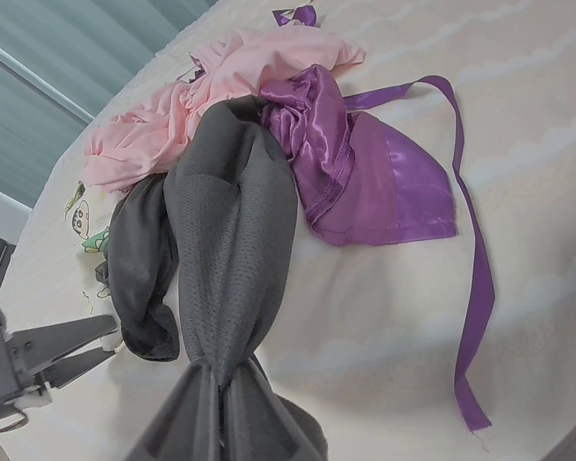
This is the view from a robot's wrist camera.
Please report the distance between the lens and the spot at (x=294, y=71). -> About 22.2 centimetres
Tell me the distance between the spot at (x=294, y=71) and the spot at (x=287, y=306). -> About 19.9 centimetres
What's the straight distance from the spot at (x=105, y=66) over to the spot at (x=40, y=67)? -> About 45.3 centimetres
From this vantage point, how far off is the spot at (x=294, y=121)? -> About 21.4 centimetres
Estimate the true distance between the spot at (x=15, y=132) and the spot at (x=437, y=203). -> About 248.8 centimetres
